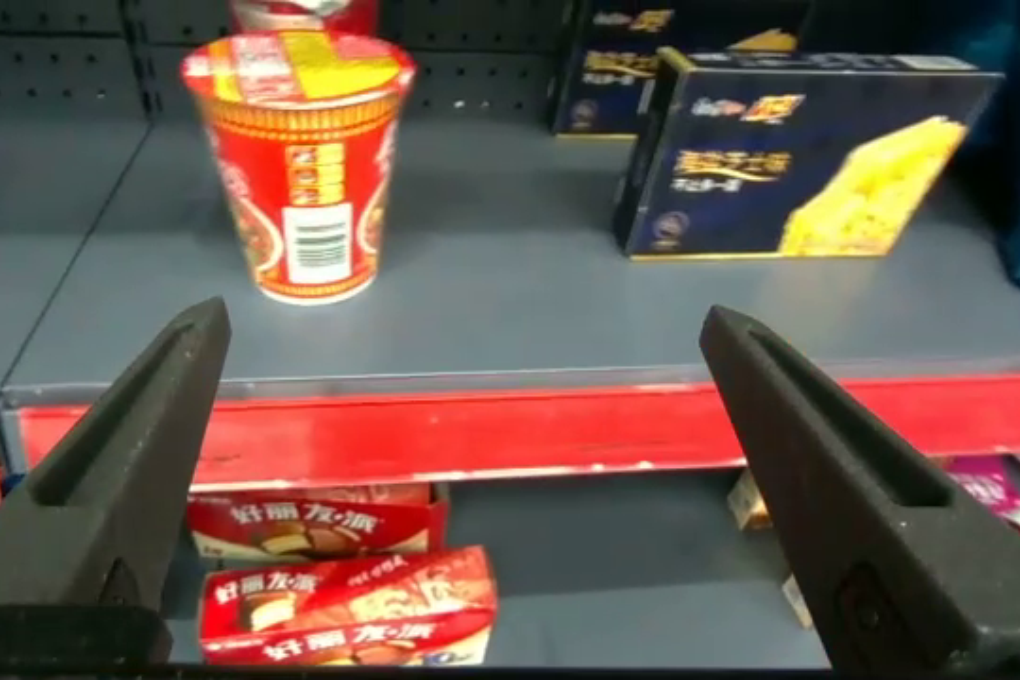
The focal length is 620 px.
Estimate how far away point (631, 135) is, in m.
0.490
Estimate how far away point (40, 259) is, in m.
0.325
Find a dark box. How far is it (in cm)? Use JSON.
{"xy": [798, 153], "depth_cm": 31.7}
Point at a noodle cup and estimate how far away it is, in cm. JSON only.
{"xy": [301, 161], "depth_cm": 25.1}
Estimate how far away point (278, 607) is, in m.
0.491
